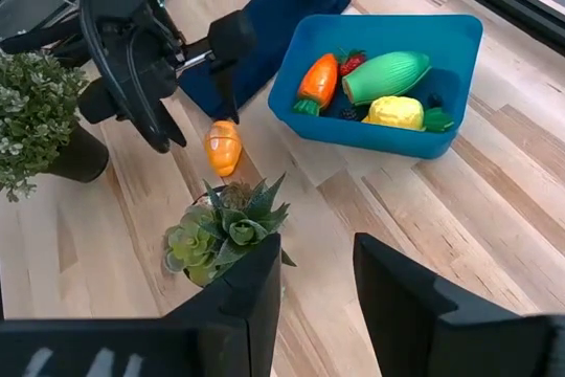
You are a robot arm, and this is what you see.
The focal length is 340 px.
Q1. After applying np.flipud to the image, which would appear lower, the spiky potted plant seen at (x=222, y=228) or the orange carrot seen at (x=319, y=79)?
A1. the orange carrot

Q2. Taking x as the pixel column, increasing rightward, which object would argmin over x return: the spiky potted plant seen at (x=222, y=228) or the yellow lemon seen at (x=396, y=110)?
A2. the spiky potted plant

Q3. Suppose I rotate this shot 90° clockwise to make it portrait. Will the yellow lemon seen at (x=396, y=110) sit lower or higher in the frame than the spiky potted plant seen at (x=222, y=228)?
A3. lower

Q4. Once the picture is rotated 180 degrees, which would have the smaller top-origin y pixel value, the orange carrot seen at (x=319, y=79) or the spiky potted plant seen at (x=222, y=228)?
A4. the spiky potted plant

